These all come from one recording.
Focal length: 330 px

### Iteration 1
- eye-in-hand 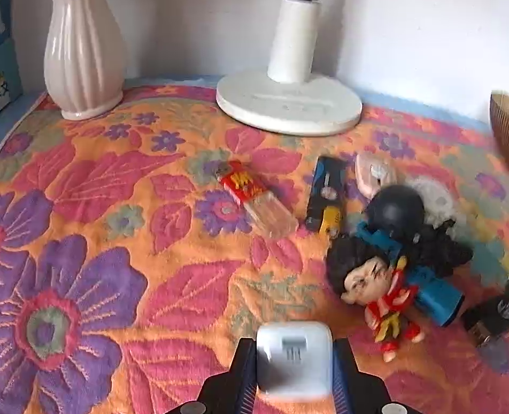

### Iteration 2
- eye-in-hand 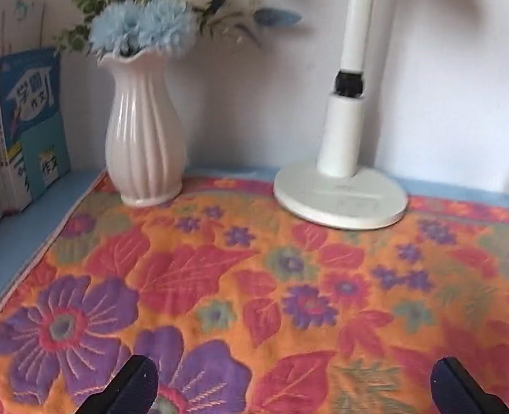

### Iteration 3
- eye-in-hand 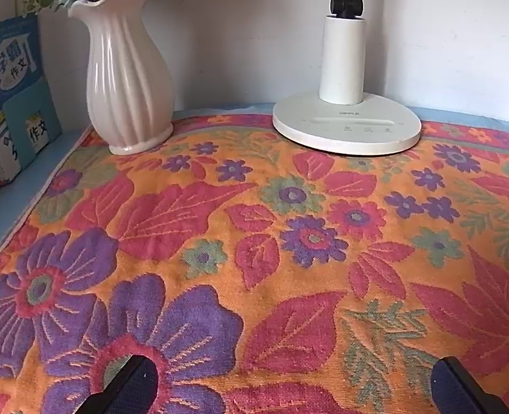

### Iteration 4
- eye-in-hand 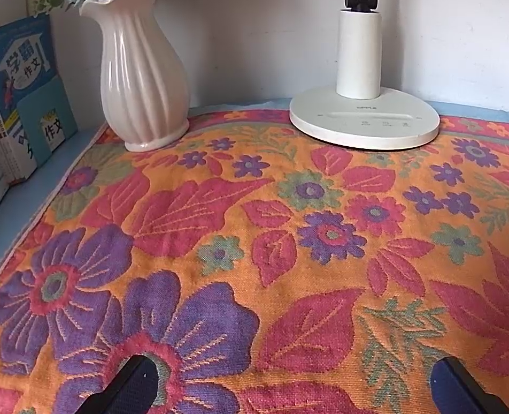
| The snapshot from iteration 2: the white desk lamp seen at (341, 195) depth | 35 cm. |
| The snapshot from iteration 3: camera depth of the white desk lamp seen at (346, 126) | 30 cm. |
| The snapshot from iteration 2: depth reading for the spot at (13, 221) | 35 cm. |
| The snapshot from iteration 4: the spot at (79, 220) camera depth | 24 cm. |
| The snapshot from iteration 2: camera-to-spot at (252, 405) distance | 15 cm. |
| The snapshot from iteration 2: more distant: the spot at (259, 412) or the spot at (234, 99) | The spot at (234, 99). |
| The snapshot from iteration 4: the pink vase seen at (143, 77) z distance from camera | 28 cm. |
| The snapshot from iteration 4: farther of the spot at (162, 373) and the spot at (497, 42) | The spot at (497, 42). |
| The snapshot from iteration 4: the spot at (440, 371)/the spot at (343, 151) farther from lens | The spot at (343, 151). |
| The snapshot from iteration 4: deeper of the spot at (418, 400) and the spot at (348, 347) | The spot at (348, 347). |
